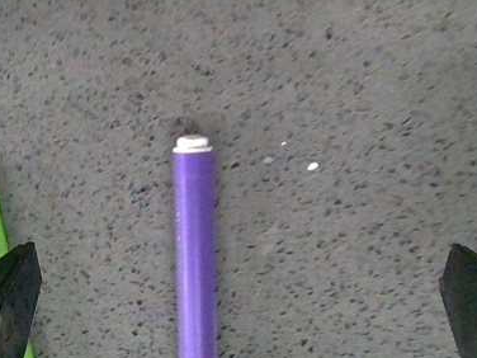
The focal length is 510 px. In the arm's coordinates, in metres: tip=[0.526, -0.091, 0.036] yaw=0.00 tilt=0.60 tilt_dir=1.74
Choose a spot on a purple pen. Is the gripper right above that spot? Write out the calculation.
Purple pen: at (194, 170)
Where the gripper would land: (236, 229)
Gap right in the image: about -0.016 m
Gap up in the image: about 0.023 m
Image right, in the arm's axes = (cos(yaw), sin(yaw)) = (cos(0.00), sin(0.00)) = (1.000, 0.000)
Image up, in the arm's axes = (-sin(yaw), cos(yaw)) = (0.000, 1.000)
Move = gap right * image right + gap up * image up = -0.016 * (1.000, 0.000) + 0.023 * (0.000, 1.000) = (-0.016, 0.023) m
Goal = tip + move = (0.526, -0.091) + (-0.016, 0.023) = (0.510, -0.068) m
Distance to move = sqrt((-0.016)^2 + 0.023^2) = 0.028 m
Lined up (within 0.02 m)? 0.028 >= 0.02, so no
